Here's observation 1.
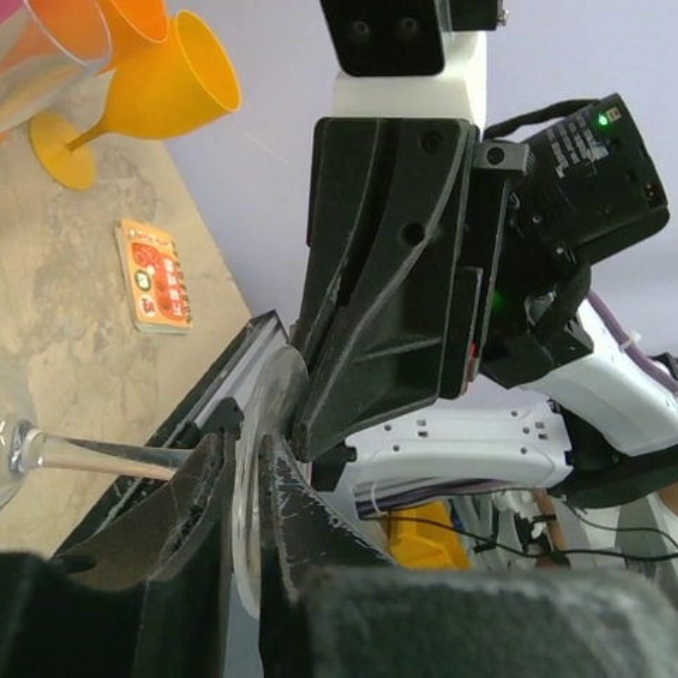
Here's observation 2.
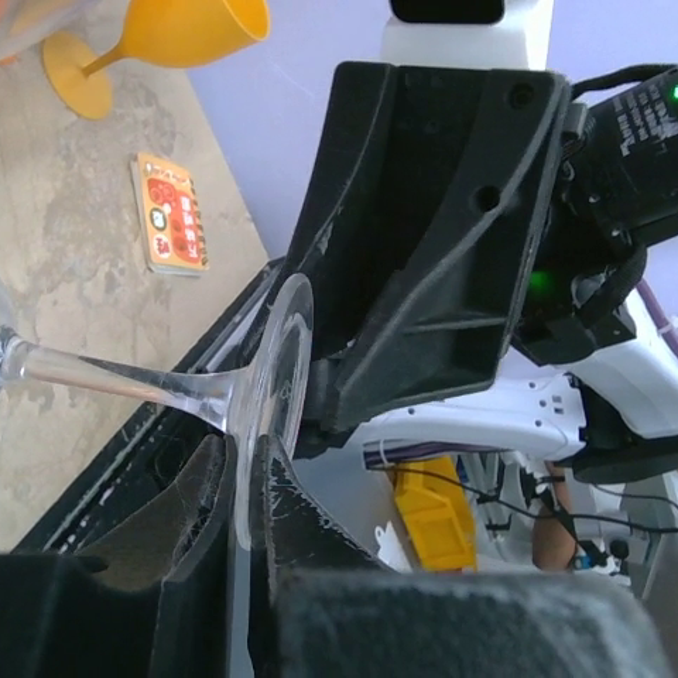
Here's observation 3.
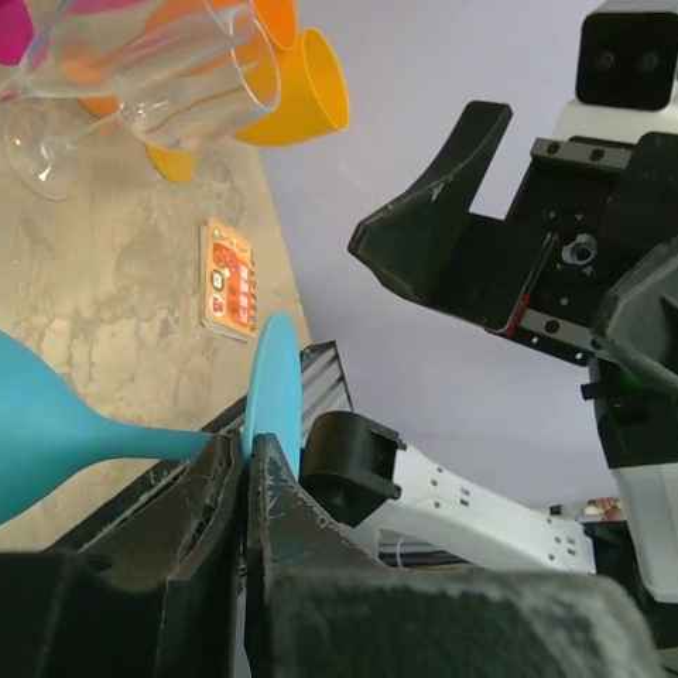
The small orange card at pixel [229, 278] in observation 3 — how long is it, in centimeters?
My estimate is 11.3 centimetres.

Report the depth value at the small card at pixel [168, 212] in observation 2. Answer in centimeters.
The small card at pixel [168, 212] in observation 2 sits about 57.2 centimetres away.

